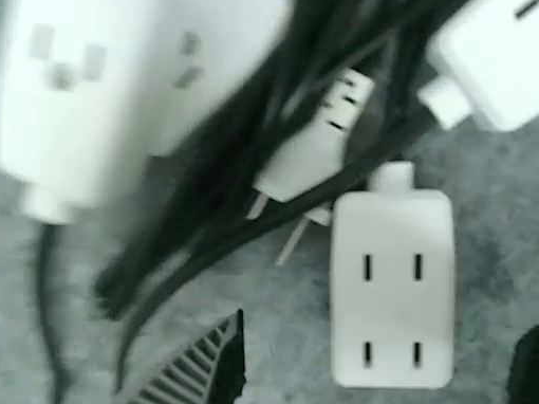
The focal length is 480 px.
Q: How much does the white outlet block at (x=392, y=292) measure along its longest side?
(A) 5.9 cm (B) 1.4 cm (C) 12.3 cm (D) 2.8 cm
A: A
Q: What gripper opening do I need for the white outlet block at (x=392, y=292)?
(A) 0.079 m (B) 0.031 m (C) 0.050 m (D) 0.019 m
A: B
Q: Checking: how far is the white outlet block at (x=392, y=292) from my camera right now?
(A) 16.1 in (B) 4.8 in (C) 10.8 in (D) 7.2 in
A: B
